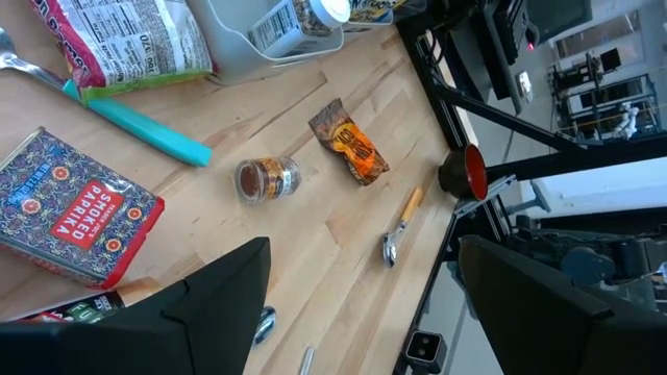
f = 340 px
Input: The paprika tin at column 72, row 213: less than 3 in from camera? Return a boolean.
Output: false
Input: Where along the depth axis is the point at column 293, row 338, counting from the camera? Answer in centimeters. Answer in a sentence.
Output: Looking through the camera, the point at column 293, row 338 is about 34.6 cm away.
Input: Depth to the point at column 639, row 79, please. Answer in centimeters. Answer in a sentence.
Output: In camera coordinates, the point at column 639, row 79 has a depth of 386.7 cm.
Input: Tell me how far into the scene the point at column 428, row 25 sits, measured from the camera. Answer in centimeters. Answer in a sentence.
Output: The point at column 428, row 25 sits 62.5 cm from the camera.
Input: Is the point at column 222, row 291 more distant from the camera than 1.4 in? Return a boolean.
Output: true
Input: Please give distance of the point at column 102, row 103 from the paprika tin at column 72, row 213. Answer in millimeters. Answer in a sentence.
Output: The distance separating the point at column 102, row 103 and the paprika tin at column 72, row 213 is roughly 90 mm.
